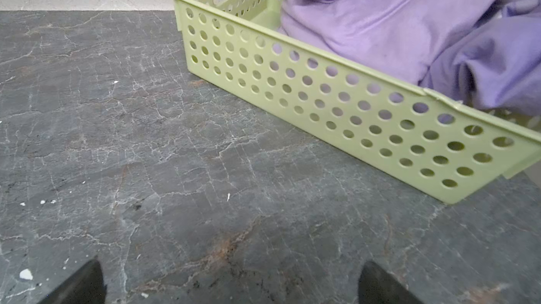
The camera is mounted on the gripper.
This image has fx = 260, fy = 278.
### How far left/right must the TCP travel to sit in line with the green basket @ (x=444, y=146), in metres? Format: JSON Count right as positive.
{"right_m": 0.142}

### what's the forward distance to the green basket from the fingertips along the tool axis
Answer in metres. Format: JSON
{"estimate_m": 0.084}

